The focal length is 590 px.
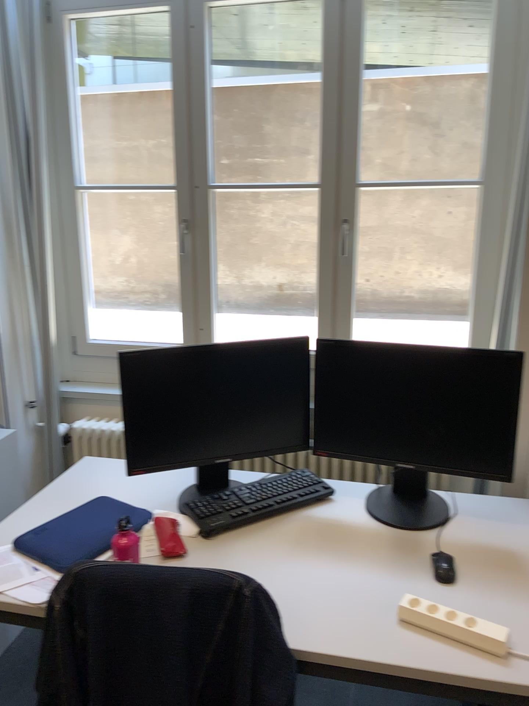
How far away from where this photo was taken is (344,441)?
5.73 ft

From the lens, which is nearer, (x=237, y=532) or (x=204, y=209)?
(x=237, y=532)

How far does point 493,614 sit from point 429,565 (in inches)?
8.3

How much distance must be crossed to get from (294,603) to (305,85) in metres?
3.61

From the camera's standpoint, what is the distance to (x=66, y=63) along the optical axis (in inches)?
99.3

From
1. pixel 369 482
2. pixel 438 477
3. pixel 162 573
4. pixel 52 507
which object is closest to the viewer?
pixel 162 573

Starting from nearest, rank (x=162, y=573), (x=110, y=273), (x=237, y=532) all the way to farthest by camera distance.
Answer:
(x=162, y=573), (x=237, y=532), (x=110, y=273)

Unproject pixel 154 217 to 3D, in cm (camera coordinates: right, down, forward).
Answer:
(-91, -106, 488)

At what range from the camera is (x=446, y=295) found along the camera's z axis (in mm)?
4215

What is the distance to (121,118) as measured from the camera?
4.47 m

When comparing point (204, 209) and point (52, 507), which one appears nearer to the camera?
point (52, 507)

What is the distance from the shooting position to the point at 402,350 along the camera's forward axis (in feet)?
5.39

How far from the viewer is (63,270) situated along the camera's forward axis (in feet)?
8.85

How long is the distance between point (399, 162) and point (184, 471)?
2896 millimetres

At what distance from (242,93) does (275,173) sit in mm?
619

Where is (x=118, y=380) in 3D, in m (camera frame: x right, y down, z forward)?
(-0.42, 0.10, 1.69)

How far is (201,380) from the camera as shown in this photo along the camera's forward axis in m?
1.68

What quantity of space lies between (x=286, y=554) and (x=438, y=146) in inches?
131

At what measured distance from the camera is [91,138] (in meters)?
3.18

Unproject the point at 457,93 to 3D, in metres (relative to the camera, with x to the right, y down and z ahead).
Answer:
(1.30, -1.68, 3.93)

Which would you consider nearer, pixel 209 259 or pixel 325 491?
pixel 325 491

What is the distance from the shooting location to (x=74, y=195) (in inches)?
105

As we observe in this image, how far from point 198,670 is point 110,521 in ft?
2.17
